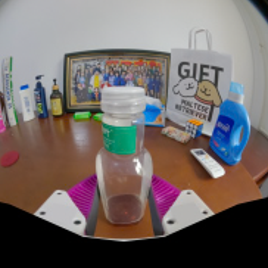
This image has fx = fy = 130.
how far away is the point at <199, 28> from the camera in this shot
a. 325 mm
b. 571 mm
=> b.
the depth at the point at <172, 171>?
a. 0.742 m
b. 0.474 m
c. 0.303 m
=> c.
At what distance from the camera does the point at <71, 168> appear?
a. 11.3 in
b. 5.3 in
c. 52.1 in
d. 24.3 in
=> a.
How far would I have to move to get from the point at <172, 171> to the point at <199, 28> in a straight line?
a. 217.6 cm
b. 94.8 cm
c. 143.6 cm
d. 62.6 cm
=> b.
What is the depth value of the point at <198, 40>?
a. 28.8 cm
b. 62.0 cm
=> b.
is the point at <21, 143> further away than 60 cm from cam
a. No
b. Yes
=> a.
